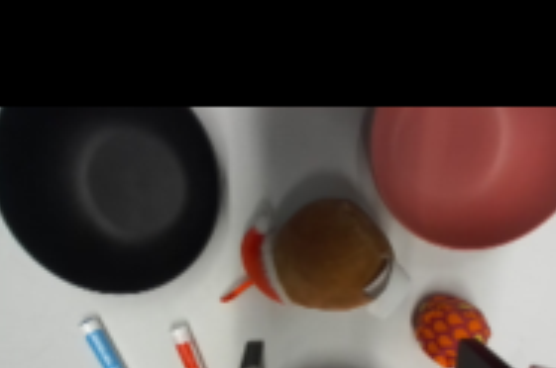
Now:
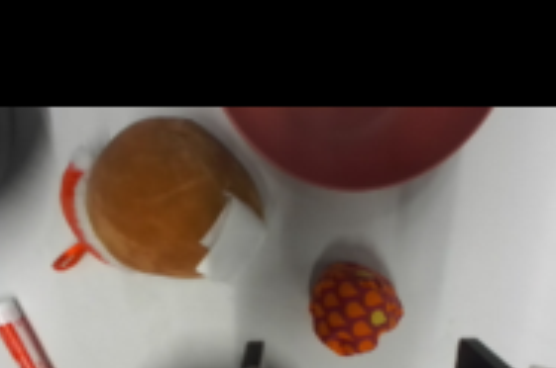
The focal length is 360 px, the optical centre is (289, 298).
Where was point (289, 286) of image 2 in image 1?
[396, 313]
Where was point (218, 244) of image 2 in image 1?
[384, 293]
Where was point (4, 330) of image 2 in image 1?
[181, 348]
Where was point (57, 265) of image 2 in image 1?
[223, 299]
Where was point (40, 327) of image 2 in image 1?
[203, 345]
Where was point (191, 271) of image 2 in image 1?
[348, 308]
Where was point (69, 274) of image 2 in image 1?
[230, 304]
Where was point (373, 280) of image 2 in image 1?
[472, 311]
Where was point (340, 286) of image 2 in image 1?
[448, 316]
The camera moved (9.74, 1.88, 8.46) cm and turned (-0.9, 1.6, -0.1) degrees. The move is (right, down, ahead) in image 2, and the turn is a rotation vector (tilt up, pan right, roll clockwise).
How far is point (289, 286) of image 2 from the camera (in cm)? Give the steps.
In image 1: (396, 313)
Lens distortion: small
With the camera's turn undone = (396, 313) rotated by (0.9, -1.6, 0.1) degrees = (385, 307)
Disparity in x = 385 - 289 = 96 px
Pixels from centre = 385 - 289 = 96 px
Depth = (focal length * move right - pixels from centre * move ahead) / disparity = (360 * 9.74 - 96 * 8.46) / 96 = (3506.4 - 812.16) / 96 = 2694.24 / 96 = 28.1 cm
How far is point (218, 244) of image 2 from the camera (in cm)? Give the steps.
In image 1: (384, 293)
Lens distortion: small
With the camera's turn undone = (384, 293) rotated by (0.9, -1.6, 0.1) degrees = (373, 288)
Disparity in x = 373 - 218 = 155 px
Pixels from centre = 373 - 289 = 84 px
Depth = (focal length * move right - pixels from centre * move ahead) / disparity = (360 * 9.74 - 84 * 8.46) / 155 = (3506.4 - 710.64) / 155 = 2795.76 / 155 = 18.0 cm
